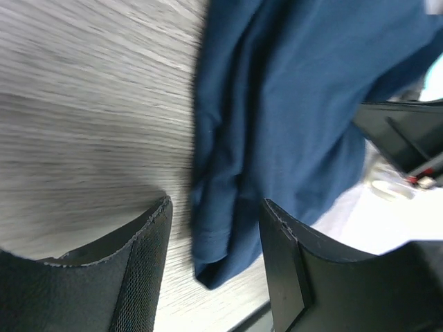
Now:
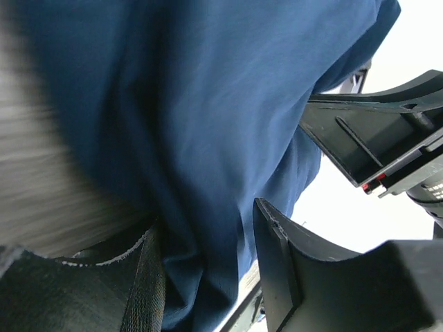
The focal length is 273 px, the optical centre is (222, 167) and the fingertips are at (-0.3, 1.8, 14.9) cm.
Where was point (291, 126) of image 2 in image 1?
[346, 116]
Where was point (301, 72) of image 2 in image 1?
[361, 70]
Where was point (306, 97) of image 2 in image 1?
[361, 93]
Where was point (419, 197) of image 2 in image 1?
out of view
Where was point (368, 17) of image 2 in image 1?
[422, 38]
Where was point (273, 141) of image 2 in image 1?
[331, 121]
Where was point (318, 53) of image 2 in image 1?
[378, 58]
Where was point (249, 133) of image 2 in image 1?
[313, 105]
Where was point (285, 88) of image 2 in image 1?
[346, 78]
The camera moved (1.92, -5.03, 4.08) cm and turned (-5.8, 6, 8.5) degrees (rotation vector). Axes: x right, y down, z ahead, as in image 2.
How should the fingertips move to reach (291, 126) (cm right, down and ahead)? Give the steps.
In image 1: (346, 116)
Lens distortion: small
Corrected for the turn = (346, 116) rotated by (5.8, -6, -8.5) degrees = (305, 74)
Disparity in y = 74 - 126 = -52 px
Pixels from centre = 74 - 167 = -93 px
Depth = (focal length · move down - pixels from centre · move ahead) / disparity = (273 · (-5.03) - (-93) · 4.08) / (-52) = (-1373.19 - (-379.44)) / (-52) = -993.75 / (-52) = 19.1 cm
Right of the camera = (x - centre x) · depth / focal length = (291 - 222) · 19.1 / 273 = 4.8 cm
Down from the camera = (y - centre y) · depth / focal length = (126 - 167) · 19.1 / 273 = -2.9 cm
Offset = (right, down, depth) - fingertips = (4.8, -2.9, 19.1) - (-0.3, 1.8, 14.9) = (5.1, -4.7, 4.2) cm
Between the fingers? no
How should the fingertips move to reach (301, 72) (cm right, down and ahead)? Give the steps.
In image 1: (361, 70)
Lens distortion: small
Corrected for the turn = (361, 70) rotated by (5.8, -6, -8.5) degrees = (315, 25)
Disparity in y = 25 - 72 = -47 px
Pixels from centre = 25 - 167 = -142 px
Depth = (focal length · move down - pixels from centre · move ahead) / disparity = (273 · (-5.03) - (-142) · 4.08) / (-47) = (-1373.19 - (-579.36)) / (-47) = -793.83 / (-47) = 16.9 cm
Right of the camera = (x - centre x) · depth / focal length = (301 - 222) · 16.9 / 273 = 4.9 cm
Down from the camera = (y - centre y) · depth / focal length = (72 - 167) · 16.9 / 273 = -5.9 cm
Offset = (right, down, depth) - fingertips = (4.9, -5.9, 16.9) - (-0.3, 1.8, 14.9) = (5.2, -7.7, 2.0) cm
Between the fingers? no
